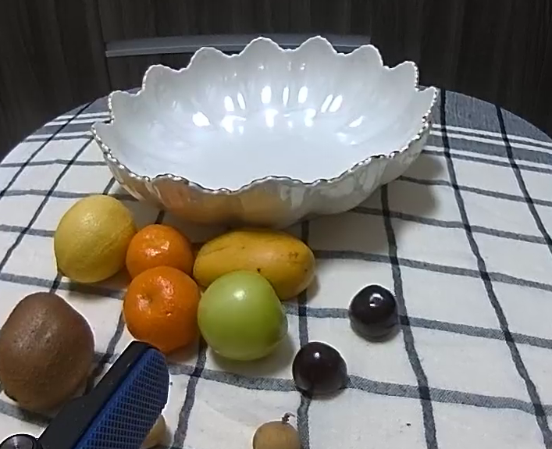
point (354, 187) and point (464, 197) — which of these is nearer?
point (354, 187)

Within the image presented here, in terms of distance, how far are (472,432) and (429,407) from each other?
0.086ft

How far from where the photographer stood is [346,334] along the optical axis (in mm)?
272

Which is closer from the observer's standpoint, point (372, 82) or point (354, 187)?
point (354, 187)

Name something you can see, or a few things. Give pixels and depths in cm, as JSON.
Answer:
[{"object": "empty bowl", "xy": [172, 135], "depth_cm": 45.1}]

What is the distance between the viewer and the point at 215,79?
0.49 metres

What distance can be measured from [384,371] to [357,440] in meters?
0.05

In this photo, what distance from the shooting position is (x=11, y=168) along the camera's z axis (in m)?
0.47

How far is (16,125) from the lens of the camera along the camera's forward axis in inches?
45.95

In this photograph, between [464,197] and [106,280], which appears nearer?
[106,280]

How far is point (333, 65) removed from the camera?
479 millimetres

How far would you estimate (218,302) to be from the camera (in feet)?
0.81

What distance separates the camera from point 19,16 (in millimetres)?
966

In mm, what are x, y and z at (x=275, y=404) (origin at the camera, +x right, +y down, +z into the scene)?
(-3, 93, 238)

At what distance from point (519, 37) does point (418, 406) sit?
2.760ft

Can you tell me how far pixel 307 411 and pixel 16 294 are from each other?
0.23 metres

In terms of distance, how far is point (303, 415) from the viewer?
23.1 cm

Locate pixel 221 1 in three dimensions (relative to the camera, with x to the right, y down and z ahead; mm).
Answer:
(-123, -439, 890)
